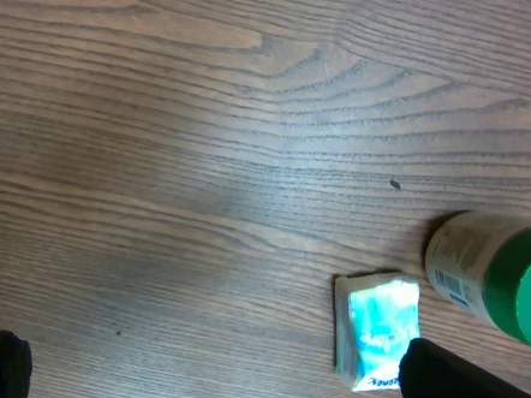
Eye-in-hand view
With the gripper as reference, the jar sits to the right.
The jar is at a depth of 7.9 in.
